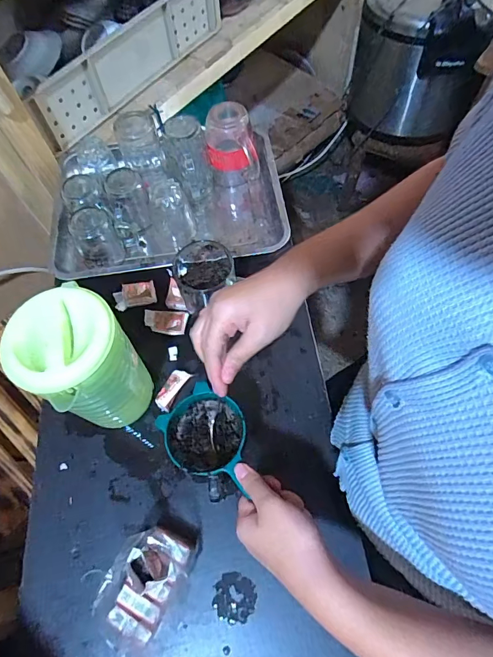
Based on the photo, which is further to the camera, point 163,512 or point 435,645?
point 163,512

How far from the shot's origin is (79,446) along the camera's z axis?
1.712ft

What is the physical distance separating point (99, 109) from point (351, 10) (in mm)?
1070

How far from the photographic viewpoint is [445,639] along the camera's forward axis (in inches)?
11.02

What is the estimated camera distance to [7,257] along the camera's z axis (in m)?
0.78

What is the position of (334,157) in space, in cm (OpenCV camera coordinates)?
(37.1, -75.5, 170.9)

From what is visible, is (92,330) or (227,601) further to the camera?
(227,601)

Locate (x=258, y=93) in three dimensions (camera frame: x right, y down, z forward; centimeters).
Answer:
(4.0, -101.9, 166.2)

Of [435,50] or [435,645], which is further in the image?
[435,50]

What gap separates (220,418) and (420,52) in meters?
1.05

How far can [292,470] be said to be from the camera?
1.643 feet

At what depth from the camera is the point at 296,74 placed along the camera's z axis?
5.579 ft

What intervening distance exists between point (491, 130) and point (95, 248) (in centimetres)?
55.6

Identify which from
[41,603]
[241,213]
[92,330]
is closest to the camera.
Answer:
[92,330]

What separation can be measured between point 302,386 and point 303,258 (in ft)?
0.78

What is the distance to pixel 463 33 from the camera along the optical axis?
0.93 m

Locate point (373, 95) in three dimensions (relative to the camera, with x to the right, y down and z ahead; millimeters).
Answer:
(373, -704, 1176)

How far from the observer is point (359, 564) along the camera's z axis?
0.47 metres

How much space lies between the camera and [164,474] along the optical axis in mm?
510

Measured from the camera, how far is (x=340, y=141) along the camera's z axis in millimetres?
1680

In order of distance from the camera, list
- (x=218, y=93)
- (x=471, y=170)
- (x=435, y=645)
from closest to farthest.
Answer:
(x=471, y=170), (x=435, y=645), (x=218, y=93)

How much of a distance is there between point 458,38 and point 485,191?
100.0cm

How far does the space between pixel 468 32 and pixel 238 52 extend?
21.39 inches
